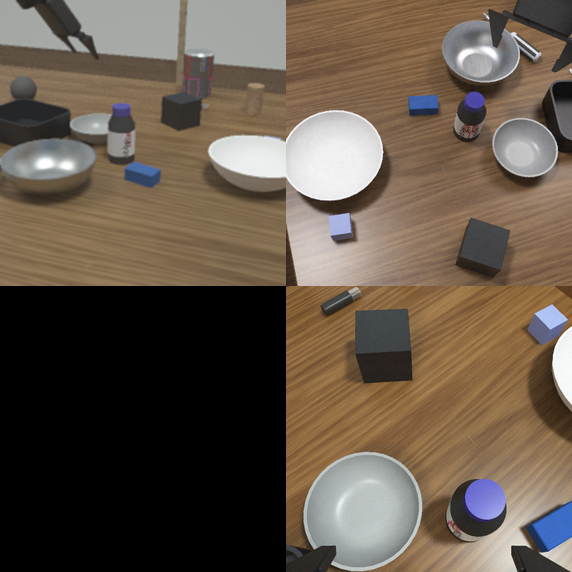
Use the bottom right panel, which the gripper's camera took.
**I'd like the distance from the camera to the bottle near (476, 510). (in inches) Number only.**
9.2

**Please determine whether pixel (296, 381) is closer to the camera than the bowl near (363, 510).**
no

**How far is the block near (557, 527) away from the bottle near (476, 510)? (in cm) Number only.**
11.6

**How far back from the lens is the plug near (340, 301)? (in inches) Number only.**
16.6

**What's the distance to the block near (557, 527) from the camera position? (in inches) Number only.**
11.9

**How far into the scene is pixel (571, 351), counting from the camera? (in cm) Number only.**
39.1

